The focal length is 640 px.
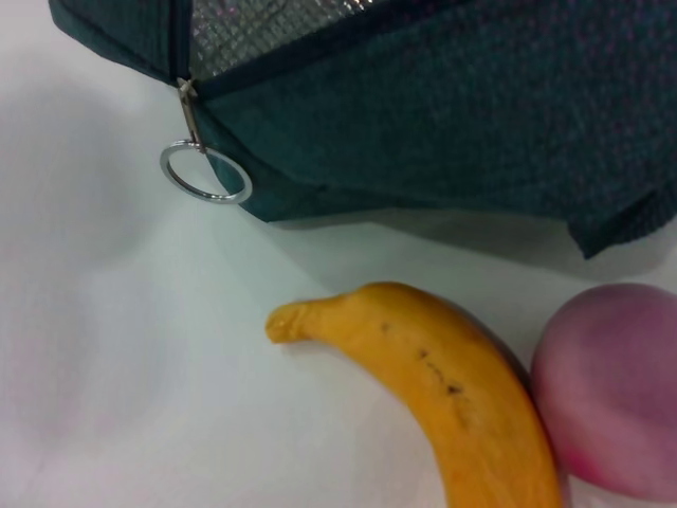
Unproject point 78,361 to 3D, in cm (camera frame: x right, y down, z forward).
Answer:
(-10.6, 4.2, 25.6)

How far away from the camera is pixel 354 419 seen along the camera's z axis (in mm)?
233

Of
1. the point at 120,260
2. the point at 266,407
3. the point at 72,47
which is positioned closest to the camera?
the point at 266,407

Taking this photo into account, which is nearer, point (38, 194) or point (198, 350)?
point (198, 350)

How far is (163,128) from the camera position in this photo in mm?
302

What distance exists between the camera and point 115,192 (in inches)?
11.44

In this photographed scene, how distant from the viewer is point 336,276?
0.840 feet

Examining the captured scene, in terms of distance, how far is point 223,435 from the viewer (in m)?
0.237

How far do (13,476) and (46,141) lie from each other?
15.4 cm

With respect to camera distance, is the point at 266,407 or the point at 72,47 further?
the point at 72,47

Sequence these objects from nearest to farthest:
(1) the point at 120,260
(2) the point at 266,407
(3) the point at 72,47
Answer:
(2) the point at 266,407, (1) the point at 120,260, (3) the point at 72,47

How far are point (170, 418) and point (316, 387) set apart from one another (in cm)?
5.6

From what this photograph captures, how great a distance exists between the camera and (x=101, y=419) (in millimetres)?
247

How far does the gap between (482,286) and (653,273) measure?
6.1 centimetres

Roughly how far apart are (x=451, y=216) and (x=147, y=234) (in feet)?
0.426

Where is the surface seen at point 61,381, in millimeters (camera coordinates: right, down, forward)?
(-112, 49, 254)

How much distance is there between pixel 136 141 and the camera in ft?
0.990

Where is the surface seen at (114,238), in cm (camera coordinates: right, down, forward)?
(-10.0, -0.8, 28.0)

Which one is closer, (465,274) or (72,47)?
(465,274)

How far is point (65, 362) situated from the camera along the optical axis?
25.7cm

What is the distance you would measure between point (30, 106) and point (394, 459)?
24.7 centimetres

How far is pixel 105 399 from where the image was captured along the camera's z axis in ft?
0.817

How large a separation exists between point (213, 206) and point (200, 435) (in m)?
0.097
